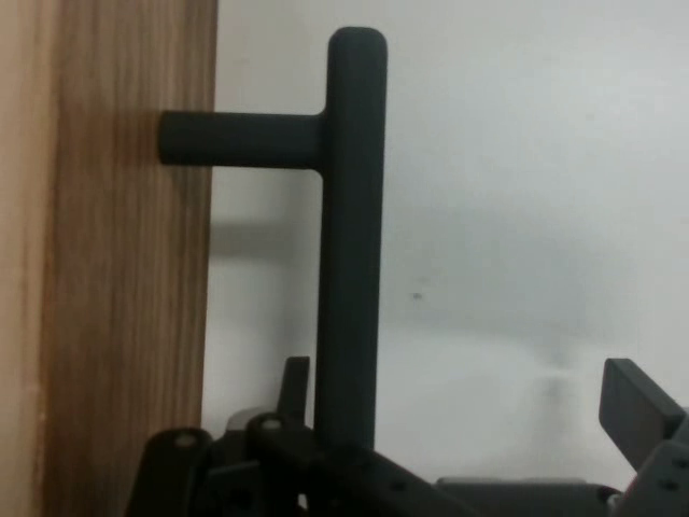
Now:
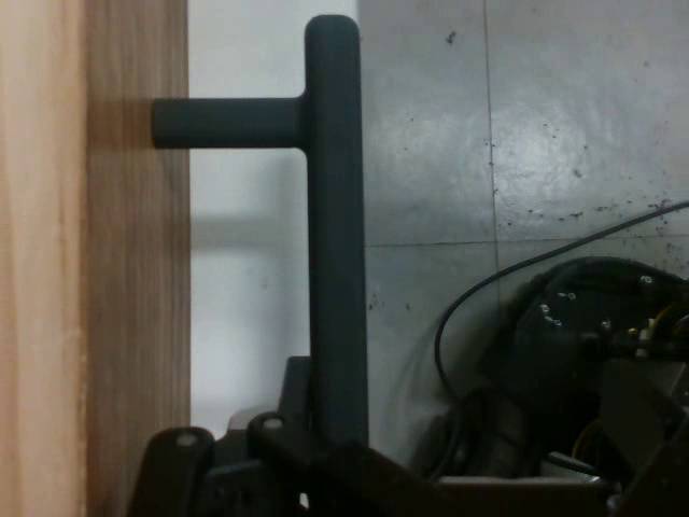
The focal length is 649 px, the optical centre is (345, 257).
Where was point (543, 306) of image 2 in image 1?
out of view
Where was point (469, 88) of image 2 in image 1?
out of view
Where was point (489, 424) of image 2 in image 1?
out of view
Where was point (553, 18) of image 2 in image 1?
out of view
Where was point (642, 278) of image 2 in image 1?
out of view
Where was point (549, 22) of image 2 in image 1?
out of view
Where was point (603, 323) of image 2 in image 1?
out of view
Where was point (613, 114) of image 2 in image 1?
out of view
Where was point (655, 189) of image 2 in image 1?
out of view
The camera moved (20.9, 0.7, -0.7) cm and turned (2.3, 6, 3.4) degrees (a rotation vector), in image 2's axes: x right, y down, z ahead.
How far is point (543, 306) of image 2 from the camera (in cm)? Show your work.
In image 1: out of view, so can't triangulate
Estimated depth: about 61.6 cm
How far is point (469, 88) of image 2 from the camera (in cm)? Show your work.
In image 1: out of view, so can't triangulate
Estimated depth: about 78.9 cm
